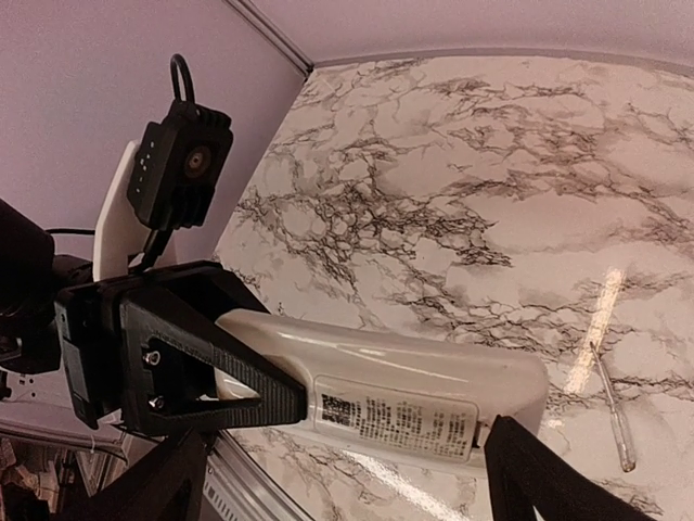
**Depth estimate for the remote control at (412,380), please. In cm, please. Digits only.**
11.2

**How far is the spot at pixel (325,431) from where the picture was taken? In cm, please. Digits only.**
12.6

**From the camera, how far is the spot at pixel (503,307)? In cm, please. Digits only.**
36.6

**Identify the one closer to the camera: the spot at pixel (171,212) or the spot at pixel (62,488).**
spot at pixel (171,212)

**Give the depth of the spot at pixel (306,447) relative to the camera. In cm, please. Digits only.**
44.3

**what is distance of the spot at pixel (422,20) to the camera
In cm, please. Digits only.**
53.1

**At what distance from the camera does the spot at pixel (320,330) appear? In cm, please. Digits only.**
13.2

